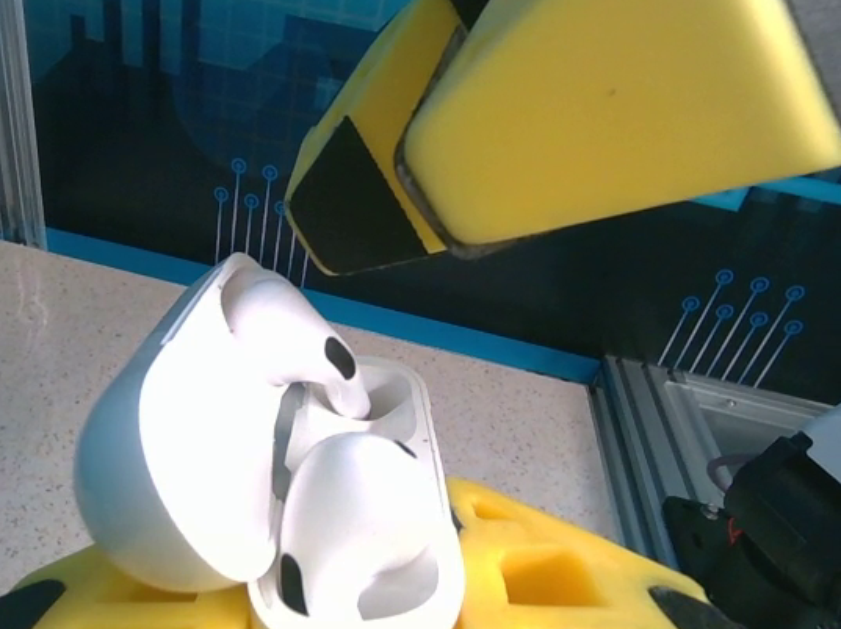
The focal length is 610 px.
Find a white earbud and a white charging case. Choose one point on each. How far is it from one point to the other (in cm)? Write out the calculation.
White earbud: at (360, 518), depth ≈ 5.8 cm
White charging case: at (190, 448), depth ≈ 5.4 cm
Difference across the image ≈ 1.7 cm
Depth difference = 5.8 − 5.4 = 0.4 cm
Straight-line distance = √(difference across the image² + depth difference²) = √(1.7² + 0.4²) = 1.7 cm
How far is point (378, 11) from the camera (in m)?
0.578
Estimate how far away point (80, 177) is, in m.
0.733
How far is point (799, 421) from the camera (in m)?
0.647
